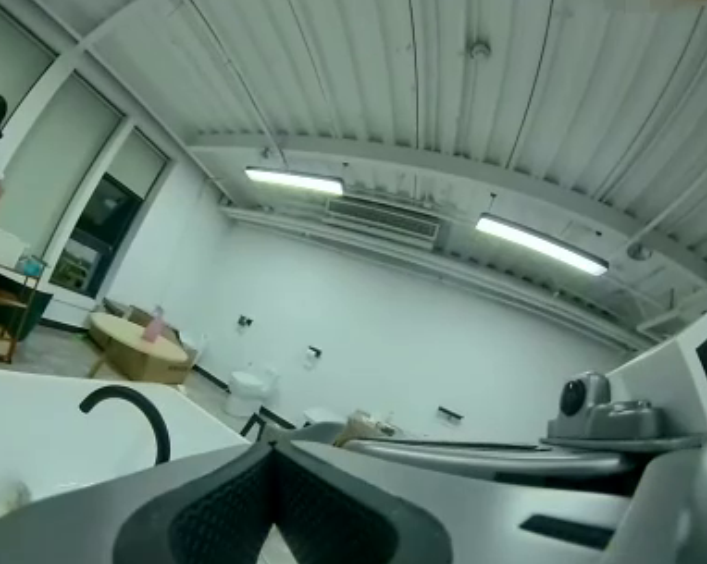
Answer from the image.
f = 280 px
**Question:** What's the distance to the point at (226, 82) from the camera position? Measure in feet. Digits only.
**Answer:** 6.6

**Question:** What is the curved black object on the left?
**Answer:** It is a black faucet.

**Question:** Find the depth of the spout at (158, 424). Measure in feet. Digits only.
**Answer:** 1.1

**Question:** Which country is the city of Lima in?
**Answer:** Peru

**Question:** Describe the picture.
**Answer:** A tilted wide-angle view past a gripper shows a white-walled room with a black faucet, a round table, windows and two lit ceiling lights.

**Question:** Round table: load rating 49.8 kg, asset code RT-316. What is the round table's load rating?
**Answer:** 49.8 kg

**Question:** Give the 3D distance separating the spout at (158, 424) and the point at (71, 280). Measure in feet. Digits only.
**Answer:** 10.4

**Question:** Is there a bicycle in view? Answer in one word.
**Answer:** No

